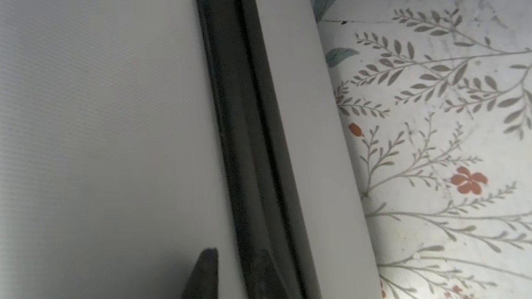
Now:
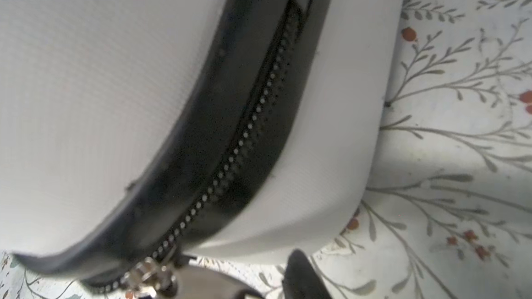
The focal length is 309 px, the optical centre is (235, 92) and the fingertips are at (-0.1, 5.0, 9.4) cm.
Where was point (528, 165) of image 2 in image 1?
[473, 233]
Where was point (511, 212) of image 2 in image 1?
[474, 268]
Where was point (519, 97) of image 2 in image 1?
[450, 180]
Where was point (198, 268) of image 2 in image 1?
out of view
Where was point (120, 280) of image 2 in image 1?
out of view
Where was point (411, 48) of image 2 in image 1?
[362, 142]
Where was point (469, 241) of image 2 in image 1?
[458, 293]
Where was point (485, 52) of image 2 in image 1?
[415, 144]
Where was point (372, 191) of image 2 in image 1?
[384, 267]
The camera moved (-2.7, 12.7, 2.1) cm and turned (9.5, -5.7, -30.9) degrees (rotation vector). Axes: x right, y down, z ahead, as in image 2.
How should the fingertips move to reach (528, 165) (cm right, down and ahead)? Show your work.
Same point in image 1: (473, 233)
Lens distortion: small
Without the rotation = (473, 233) rotated by (-9.5, 5.7, 30.9) degrees = (414, 454)
Disparity in y = 454 - 165 = 289 px
Pixels from centre = 454 - 92 = 362 px
Depth = (focal length × move down - pixels from centre × move ahead) / disparity = (309 × 12.7 - 362 × 2.1) / 289 = (3924.3 - 760.2) / 289 = 3164.1 / 289 = 10.9 cm
Right of the camera ≈ 10.4 cm
Down from the camera ≈ 2.4 cm
From the fingertips = (right, down, depth) - fingertips = (10.4, 2.4, 10.9) - (-0.1, 5.0, 9.4) = (10.5, -2.6, 1.5) cm
If I closed now, would that point be between the fingertips? no
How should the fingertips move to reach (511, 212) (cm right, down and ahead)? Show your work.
Same point in image 1: (474, 268)
Lens distortion: small
Without the rotation = (474, 268) rotated by (-9.5, 5.7, 30.9) degrees = (395, 498)
Disparity in y = 498 - 212 = 286 px
Pixels from centre = 498 - 92 = 406 px
Depth = (focal length × move down - pixels from centre × move ahead) / disparity = (309 × 12.7 - 406 × 2.1) / 286 = (3924.3 - 852.6) / 286 = 3071.7 / 286 = 10.7 cm
Right of the camera ≈ 9.6 cm
Down from the camera ≈ 3.9 cm
From the fingertips = (right, down, depth) - fingertips = (9.6, 3.9, 10.7) - (-0.1, 5.0, 9.4) = (9.7, -1.1, 1.3) cm
If I closed now, would that point be between the fingertips? no
